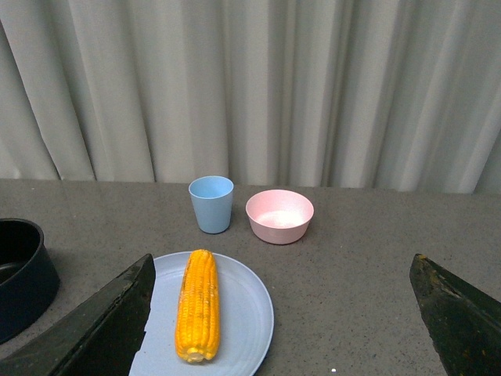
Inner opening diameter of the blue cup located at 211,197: 3 in
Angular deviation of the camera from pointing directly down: 60 degrees
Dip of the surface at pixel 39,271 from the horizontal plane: 89 degrees
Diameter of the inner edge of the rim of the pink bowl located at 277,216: 5 in
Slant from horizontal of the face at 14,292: 88 degrees
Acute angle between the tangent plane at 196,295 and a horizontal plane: 3 degrees
